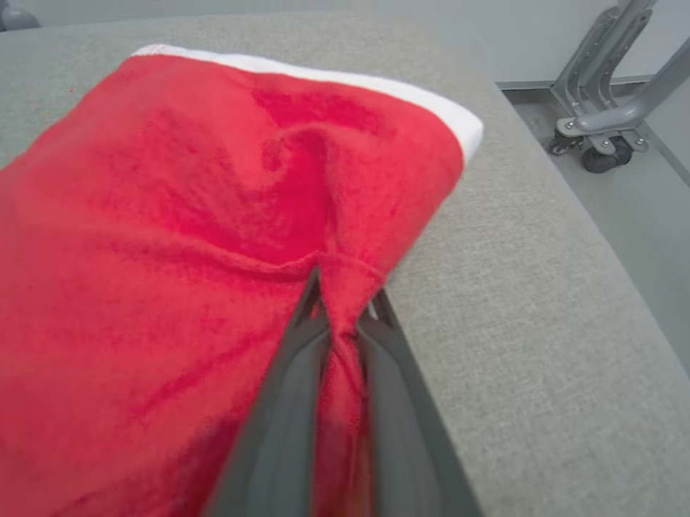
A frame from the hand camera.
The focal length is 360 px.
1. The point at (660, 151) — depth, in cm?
73.1 centimeters or so.
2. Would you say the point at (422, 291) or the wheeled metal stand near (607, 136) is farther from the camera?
The wheeled metal stand near (607, 136).
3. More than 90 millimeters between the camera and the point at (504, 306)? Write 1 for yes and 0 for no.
1
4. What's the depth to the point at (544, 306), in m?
It's 0.145 meters away.
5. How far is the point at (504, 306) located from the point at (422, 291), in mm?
Approximately 34 millimeters.
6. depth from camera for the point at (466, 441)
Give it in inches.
Roughly 4.7 inches.
